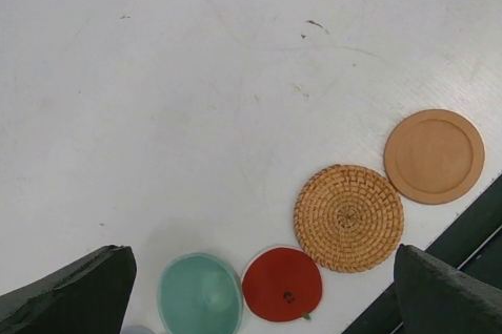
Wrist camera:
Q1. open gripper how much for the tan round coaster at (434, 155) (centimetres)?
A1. 9.2 centimetres

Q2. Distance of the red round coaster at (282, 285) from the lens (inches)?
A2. 18.7 inches

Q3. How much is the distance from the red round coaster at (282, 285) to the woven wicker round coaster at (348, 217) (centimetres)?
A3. 9.9 centimetres

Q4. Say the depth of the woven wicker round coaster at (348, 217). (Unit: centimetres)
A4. 45.4 centimetres

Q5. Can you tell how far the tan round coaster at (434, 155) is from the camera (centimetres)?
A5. 43.3 centimetres

